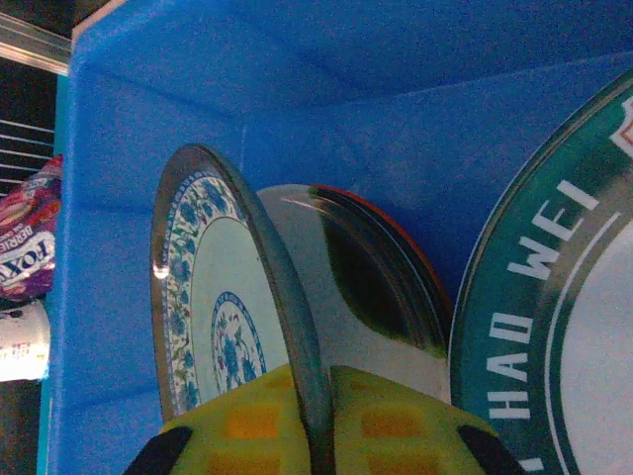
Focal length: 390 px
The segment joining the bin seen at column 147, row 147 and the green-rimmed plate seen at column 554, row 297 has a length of 7.2 inches.
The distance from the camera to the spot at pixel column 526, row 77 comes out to 5.2 inches.
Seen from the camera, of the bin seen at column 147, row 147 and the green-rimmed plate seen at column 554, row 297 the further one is the bin.
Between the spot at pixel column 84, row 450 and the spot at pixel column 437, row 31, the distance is 9.1 inches.
